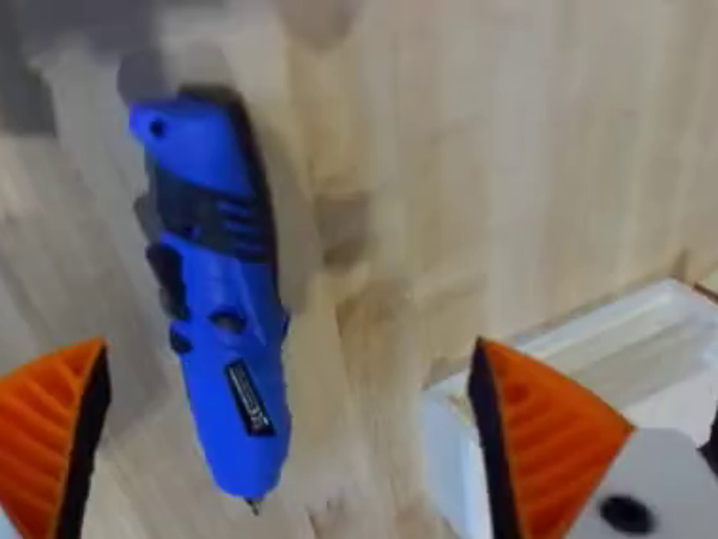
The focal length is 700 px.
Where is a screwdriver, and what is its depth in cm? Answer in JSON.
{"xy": [211, 285], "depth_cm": 27.9}
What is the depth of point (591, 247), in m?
0.408
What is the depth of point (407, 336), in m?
0.390
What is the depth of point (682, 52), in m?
0.352
